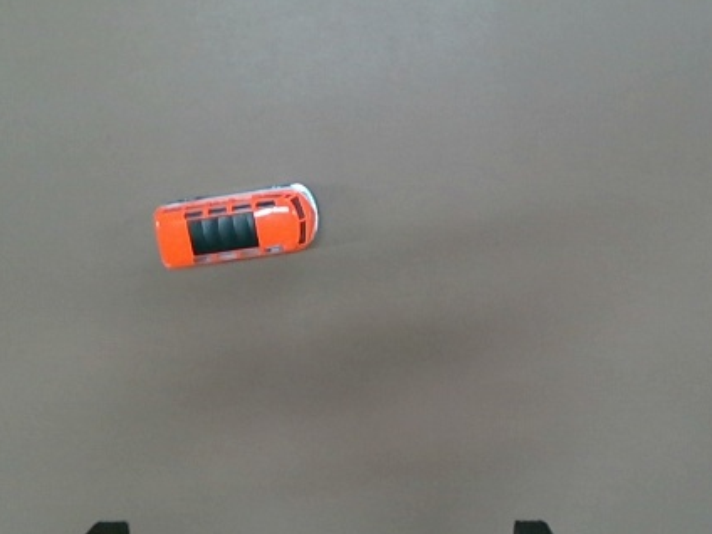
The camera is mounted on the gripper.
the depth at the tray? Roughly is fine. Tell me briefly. I can't spot any tray.
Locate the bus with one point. x=234, y=229
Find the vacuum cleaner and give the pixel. I can't find the vacuum cleaner in this picture.
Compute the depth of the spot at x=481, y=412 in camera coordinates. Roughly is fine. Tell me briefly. Roughly 583 mm from the viewpoint.
